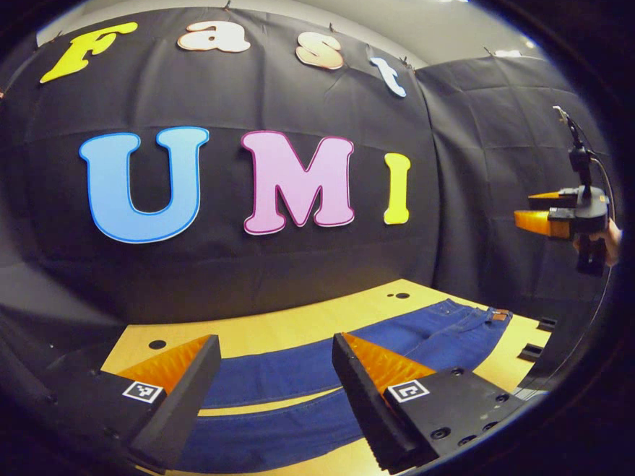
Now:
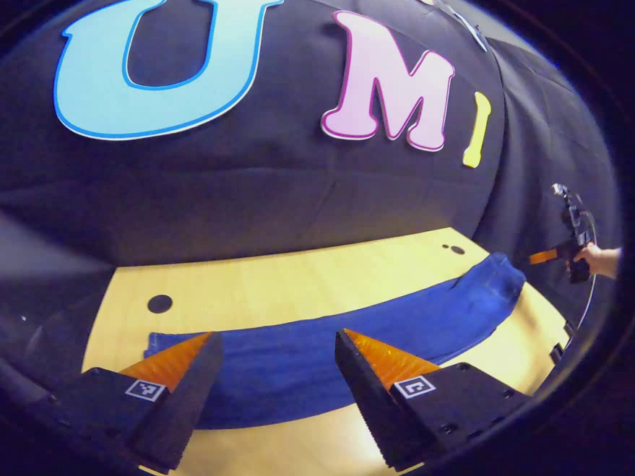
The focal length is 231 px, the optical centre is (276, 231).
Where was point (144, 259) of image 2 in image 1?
[146, 320]
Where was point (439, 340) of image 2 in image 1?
hidden
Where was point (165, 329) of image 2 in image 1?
hidden
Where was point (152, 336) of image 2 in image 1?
hidden
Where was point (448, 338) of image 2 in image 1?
hidden
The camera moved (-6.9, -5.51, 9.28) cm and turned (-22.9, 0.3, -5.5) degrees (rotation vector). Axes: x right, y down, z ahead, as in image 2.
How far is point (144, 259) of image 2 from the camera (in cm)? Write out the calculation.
Match in image 1: (146, 320)
Lens distortion: too large to triangulate
Estimated depth ≈ 47.1 cm
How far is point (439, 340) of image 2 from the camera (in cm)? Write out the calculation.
Match in image 1: hidden, so can't triangulate
Estimated depth ≈ 30.3 cm
